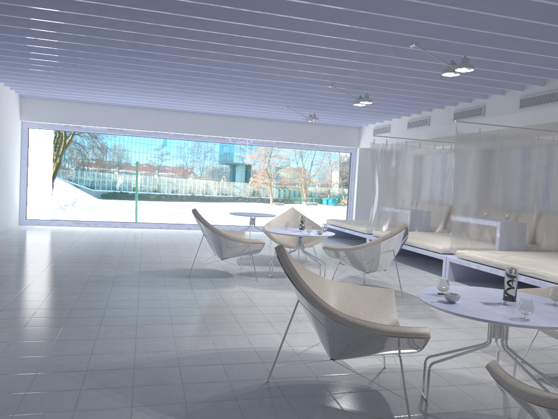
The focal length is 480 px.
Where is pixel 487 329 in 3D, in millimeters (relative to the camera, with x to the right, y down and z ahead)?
(1089, 626, 2518)

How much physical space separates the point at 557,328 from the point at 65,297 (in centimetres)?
373

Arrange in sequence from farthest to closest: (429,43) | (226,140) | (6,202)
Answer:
1. (226,140)
2. (6,202)
3. (429,43)

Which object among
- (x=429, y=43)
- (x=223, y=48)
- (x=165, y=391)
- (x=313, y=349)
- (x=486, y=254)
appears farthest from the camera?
(x=486, y=254)

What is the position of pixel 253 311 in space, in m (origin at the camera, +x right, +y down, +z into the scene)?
(-0.21, 0.86, 4.06)

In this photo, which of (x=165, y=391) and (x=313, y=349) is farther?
(x=313, y=349)

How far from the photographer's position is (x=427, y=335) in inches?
85.6

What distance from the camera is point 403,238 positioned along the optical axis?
4988 mm

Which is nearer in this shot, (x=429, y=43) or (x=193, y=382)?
(x=193, y=382)

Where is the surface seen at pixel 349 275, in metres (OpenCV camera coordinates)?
(0.86, 0.82, 5.97)

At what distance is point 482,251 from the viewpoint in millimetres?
5860

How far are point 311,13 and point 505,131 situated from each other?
4.15 metres

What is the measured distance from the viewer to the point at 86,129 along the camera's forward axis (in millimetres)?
9596

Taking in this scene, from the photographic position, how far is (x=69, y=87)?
8029 mm

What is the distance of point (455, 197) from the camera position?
6.01 metres

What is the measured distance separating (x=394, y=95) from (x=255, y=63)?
262 cm

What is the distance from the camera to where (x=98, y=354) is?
2905 mm

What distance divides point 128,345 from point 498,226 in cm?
495

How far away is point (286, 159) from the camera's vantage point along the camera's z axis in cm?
1243

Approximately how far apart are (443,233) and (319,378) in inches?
232

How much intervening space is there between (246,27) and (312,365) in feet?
10.4

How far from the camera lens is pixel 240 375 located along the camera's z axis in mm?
2720

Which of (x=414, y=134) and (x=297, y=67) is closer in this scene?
(x=297, y=67)
